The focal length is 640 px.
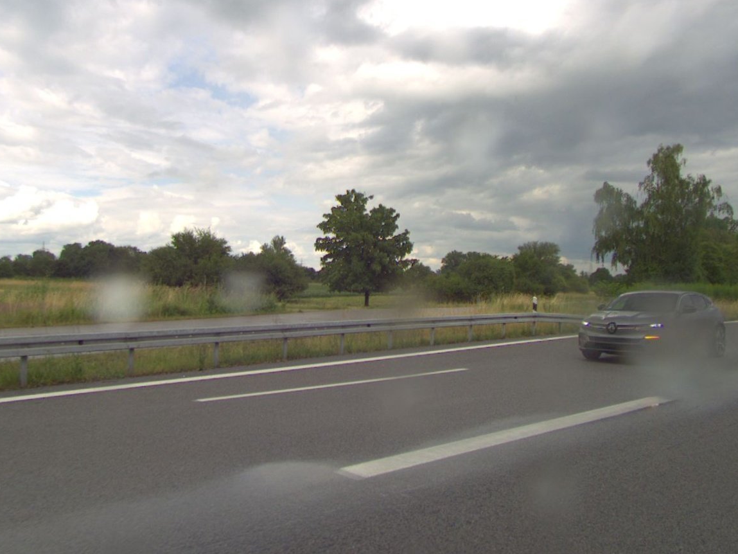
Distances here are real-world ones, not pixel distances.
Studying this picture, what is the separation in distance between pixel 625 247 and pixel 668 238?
609 centimetres

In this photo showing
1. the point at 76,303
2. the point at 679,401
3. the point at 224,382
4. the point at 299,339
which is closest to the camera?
the point at 679,401

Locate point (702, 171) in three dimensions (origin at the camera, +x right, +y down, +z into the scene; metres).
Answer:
(37.27, -11.45, 79.21)

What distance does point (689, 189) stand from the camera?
3122 inches

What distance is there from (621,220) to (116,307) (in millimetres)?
69692

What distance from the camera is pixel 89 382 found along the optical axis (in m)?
9.47

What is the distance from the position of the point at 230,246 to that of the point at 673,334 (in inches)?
2056

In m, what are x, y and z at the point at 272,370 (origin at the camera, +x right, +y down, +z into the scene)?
(-1.76, 1.64, 11.45)

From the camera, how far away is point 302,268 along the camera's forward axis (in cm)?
7139

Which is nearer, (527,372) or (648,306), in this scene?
(527,372)

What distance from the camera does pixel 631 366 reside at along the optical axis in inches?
513

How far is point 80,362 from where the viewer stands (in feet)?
34.4

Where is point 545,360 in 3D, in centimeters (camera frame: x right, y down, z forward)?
(352, 165, 1363)

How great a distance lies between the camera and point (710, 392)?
32.7 ft

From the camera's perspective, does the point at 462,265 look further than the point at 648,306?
Yes

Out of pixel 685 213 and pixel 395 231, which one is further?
pixel 685 213

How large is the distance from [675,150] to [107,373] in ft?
255

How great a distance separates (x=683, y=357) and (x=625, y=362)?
1.10 metres

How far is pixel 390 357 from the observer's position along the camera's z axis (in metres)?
14.1

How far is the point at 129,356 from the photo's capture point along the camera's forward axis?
13244 mm

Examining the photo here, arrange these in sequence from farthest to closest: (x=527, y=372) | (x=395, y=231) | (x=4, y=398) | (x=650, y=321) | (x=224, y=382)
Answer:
(x=395, y=231), (x=650, y=321), (x=527, y=372), (x=224, y=382), (x=4, y=398)

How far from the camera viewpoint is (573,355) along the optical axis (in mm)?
14835

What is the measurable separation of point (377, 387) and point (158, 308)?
53.2 feet
